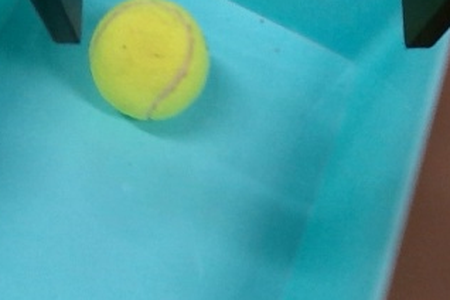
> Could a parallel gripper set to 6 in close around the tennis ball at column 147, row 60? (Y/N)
Y
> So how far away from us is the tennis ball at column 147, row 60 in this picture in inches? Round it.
11
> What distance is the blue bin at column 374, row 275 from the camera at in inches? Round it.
10
